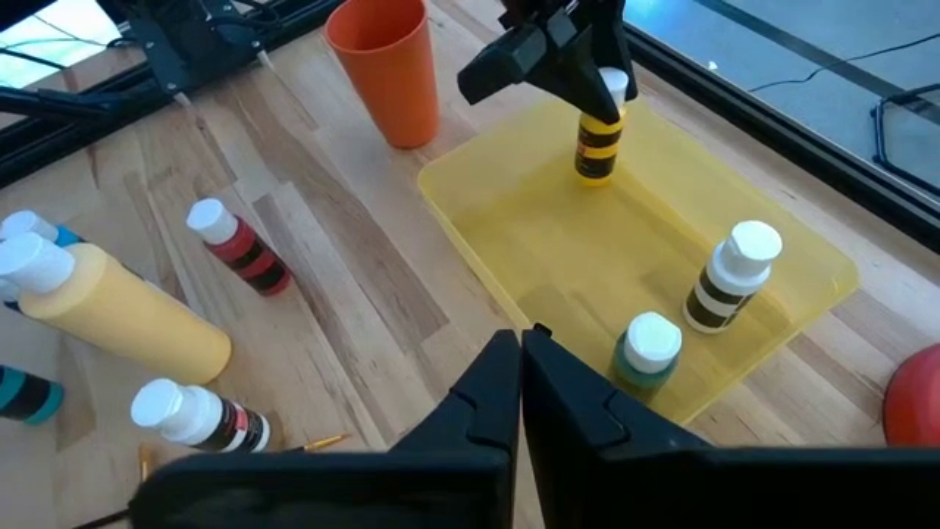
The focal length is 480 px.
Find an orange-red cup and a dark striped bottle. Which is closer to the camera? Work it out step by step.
Orange-red cup: pixel (376, 28), depth ≈ 42.4 cm
Dark striped bottle: pixel (736, 272), depth ≈ 27.7 cm
Compare the depths: 27.7 < 42.4
Answer: dark striped bottle
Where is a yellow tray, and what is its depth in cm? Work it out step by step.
Pixel: (585, 256)
Endpoints: (481, 136), (767, 356)
Apparent size = √((767 − 481)² + (356 − 136)²) = 361 px
Actual size ≈ 26.6 cm
Depth = focal length × actual size ÷ apparent size = 480 × 26.6 ÷ 361 = 35.4 cm
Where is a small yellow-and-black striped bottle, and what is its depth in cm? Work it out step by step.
Pixel: (598, 134)
Endpoints: (579, 122), (621, 130)
Apparent size = √((621 − 579)² + (130 − 122)²) = 43 px
Actual size ≈ 3.2 cm
Depth = focal length × actual size ÷ apparent size = 480 × 3.2 ÷ 43 = 35.7 cm
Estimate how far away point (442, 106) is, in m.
0.506
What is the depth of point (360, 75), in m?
0.389
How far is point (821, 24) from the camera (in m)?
1.731
